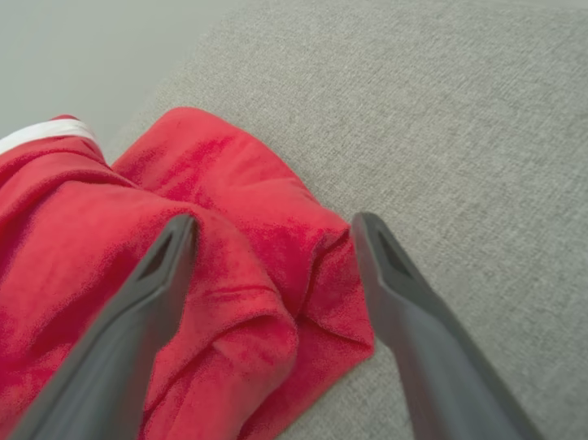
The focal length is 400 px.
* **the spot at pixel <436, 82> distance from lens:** 15.4 cm
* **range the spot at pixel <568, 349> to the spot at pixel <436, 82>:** 9.9 cm
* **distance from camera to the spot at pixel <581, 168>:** 11.8 cm
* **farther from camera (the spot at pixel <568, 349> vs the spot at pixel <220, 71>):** the spot at pixel <220, 71>
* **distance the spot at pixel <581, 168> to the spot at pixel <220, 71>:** 18.4 cm
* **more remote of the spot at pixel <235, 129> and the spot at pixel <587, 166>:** the spot at pixel <235, 129>
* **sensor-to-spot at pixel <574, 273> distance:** 10.8 cm
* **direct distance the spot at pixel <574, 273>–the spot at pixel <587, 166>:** 3.2 cm
